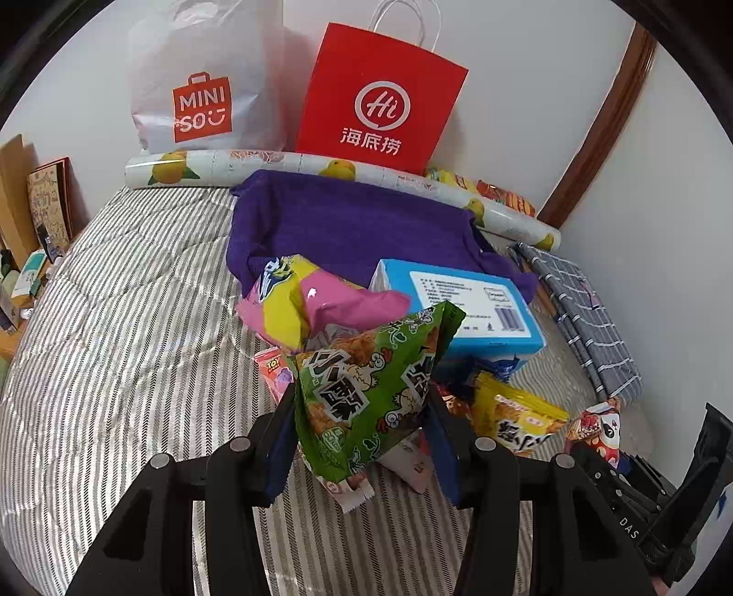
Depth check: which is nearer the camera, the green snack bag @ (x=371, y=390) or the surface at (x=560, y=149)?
The green snack bag @ (x=371, y=390).
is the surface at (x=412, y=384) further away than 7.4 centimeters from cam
Yes.
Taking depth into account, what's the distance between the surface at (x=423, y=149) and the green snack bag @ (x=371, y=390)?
44.3 centimeters.
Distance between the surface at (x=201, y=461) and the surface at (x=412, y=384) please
7.7 centimeters.
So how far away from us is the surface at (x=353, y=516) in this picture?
14.5 centimeters.
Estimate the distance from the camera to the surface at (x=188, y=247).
25.2 centimeters.
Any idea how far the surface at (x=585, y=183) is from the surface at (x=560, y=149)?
12.1 centimeters.
